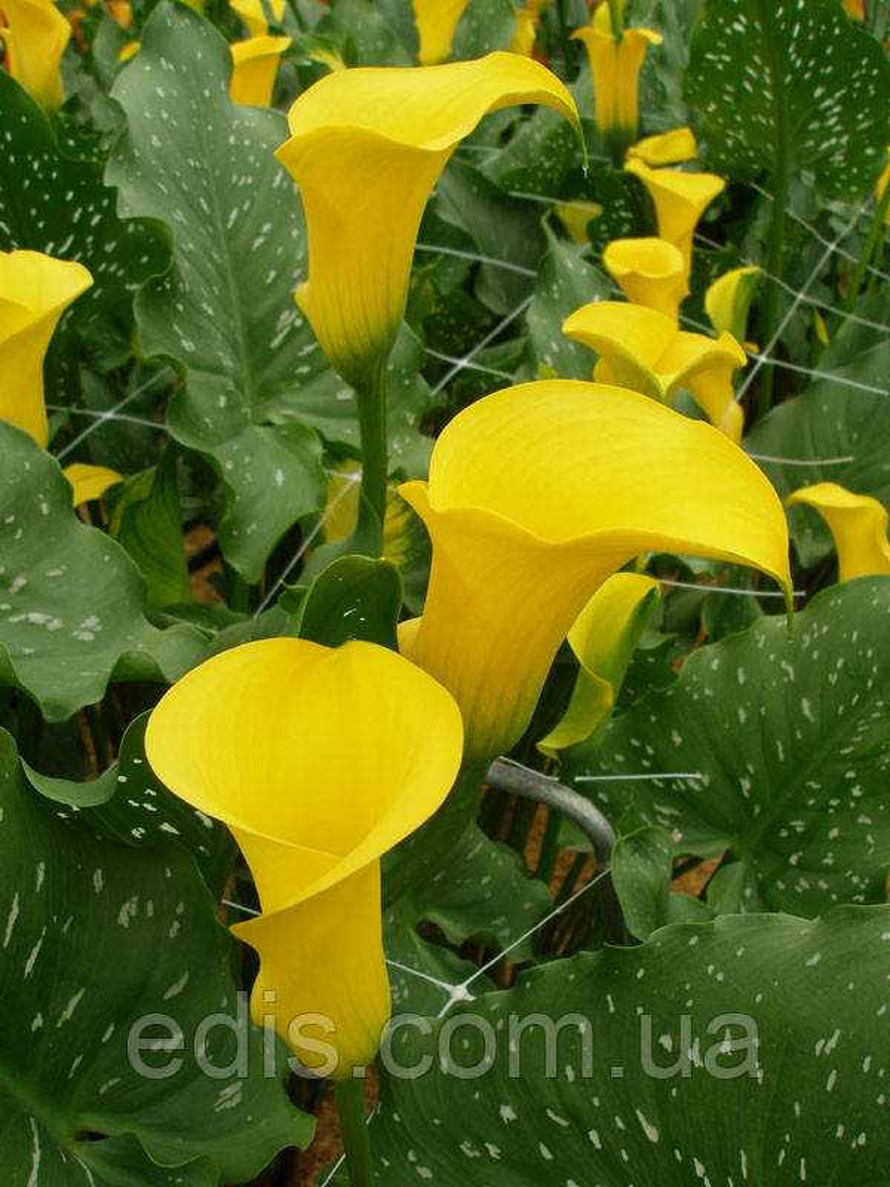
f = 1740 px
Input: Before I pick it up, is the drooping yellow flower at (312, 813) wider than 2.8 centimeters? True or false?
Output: true
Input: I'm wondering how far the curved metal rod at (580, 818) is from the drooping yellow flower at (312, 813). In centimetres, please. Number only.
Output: 14.6
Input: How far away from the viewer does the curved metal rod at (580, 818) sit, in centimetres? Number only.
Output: 55.4
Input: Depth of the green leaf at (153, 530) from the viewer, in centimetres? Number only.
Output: 69.2
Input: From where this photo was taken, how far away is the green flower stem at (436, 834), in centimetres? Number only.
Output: 48.8
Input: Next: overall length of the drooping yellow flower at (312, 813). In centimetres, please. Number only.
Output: 10.7
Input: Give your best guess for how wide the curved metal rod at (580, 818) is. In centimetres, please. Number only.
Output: 0.8
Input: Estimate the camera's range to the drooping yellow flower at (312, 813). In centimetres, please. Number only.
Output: 43.1
